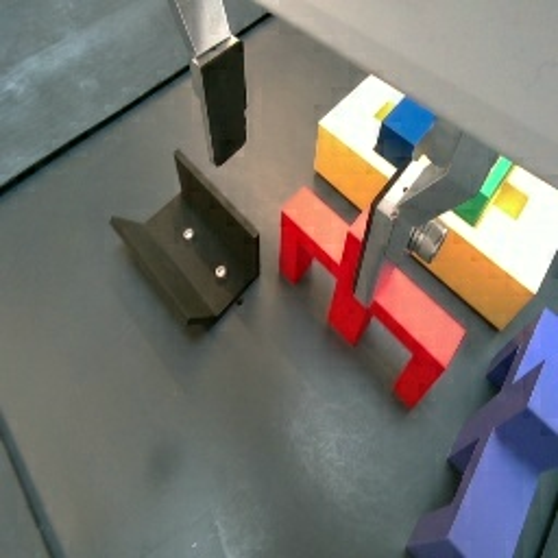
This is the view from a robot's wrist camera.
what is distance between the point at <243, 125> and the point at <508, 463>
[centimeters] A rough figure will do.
Around 22 cm.

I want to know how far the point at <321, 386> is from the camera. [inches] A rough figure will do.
The camera is 12 in from the point at <321, 386>.

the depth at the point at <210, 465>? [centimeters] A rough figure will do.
That's 27 cm.

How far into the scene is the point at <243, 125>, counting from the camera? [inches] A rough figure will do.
7 in from the camera.

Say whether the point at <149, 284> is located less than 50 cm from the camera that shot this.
yes

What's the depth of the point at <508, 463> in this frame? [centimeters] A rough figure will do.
Around 21 cm.

